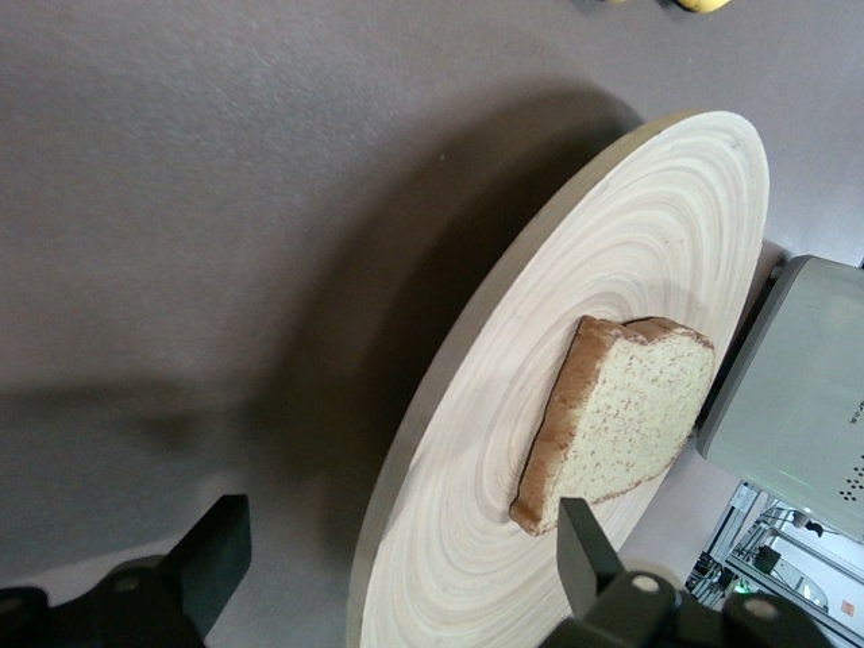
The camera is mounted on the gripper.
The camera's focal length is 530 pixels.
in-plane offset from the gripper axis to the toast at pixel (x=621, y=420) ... right 10.4 cm, up 0.8 cm
